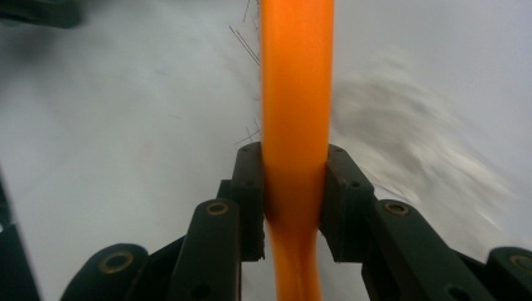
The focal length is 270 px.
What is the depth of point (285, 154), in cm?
8.7
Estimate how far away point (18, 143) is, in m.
0.216
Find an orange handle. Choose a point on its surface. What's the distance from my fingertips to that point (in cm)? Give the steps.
Where the fingertips would meet: at (287, 166), depth ≈ 11.2 cm
Orange handle: at (296, 34), depth ≈ 7.9 cm
Forward = object depth − fingertip depth = 7.9 − 11.2 = -3.3 cm
Right of the fingertips ≈ 0.0 cm
Down from the fingertips ≈ -4.0 cm
Distance = √(forward² + right² + down²) = √((-3.3)² + 0.0² + (-4.0)²) = 5.2 cm
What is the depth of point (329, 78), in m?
0.085
